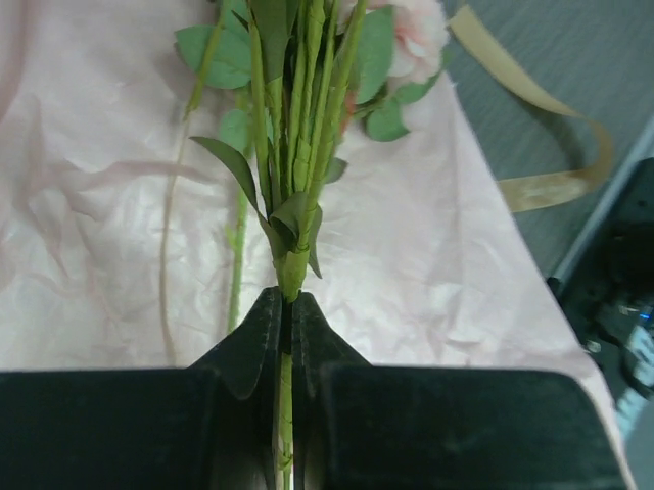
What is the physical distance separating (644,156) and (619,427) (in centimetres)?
23.3

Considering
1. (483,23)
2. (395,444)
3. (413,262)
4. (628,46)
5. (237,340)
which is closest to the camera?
(395,444)

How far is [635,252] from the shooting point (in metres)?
0.345

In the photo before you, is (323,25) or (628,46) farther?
(628,46)

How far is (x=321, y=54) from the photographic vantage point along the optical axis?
0.395ft

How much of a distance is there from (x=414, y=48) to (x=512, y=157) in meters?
0.143

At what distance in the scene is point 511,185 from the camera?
1.128ft

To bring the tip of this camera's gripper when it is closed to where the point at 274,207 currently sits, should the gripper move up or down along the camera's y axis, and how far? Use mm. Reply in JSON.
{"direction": "up", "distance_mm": 30}

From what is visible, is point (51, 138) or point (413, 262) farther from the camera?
point (413, 262)

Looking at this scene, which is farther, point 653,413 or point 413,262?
point 653,413

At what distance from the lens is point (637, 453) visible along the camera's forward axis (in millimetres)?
363

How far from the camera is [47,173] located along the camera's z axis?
216 mm

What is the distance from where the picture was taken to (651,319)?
38.8 centimetres

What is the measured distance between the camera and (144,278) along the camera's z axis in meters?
0.229

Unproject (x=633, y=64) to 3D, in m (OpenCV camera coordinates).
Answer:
(0.279, -0.165, 0.424)

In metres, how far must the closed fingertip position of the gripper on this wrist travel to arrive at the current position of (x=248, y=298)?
0.107

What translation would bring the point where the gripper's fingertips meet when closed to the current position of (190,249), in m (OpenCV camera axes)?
(-0.061, -0.016, 0.092)

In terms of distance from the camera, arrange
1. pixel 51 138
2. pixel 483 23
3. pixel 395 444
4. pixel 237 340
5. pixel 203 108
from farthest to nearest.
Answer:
pixel 483 23
pixel 203 108
pixel 51 138
pixel 237 340
pixel 395 444

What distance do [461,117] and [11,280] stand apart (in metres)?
0.297

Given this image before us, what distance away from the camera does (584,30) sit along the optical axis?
1.322ft

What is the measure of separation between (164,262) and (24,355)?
0.080 metres

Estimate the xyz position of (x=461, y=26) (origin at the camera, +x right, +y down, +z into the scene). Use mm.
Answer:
(102, -167, 343)

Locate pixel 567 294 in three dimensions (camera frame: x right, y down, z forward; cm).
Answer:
(18.1, 3.7, 34.6)

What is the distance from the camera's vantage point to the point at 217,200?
0.249 m

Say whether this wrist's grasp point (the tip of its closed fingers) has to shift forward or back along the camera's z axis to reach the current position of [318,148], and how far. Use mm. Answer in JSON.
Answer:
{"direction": "back", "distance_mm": 23}

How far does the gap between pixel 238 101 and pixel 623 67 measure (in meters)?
0.372

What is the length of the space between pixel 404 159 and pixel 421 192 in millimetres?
25
